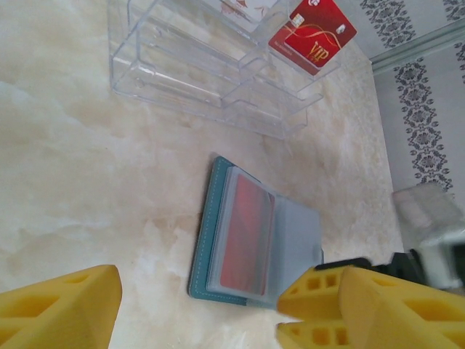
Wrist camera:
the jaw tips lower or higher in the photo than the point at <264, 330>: Higher.
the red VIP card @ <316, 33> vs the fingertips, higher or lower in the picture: Higher.
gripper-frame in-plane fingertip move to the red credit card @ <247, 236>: 1.4cm right, 6.9cm down.
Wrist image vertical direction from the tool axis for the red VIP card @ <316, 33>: Up.
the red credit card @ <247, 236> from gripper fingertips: 13.3cm.
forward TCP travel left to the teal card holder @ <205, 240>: 8.9cm.
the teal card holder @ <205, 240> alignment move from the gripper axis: 1.6cm left, 5.4cm down.
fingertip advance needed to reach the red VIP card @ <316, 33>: 20.4cm.
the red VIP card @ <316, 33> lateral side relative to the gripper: Right.
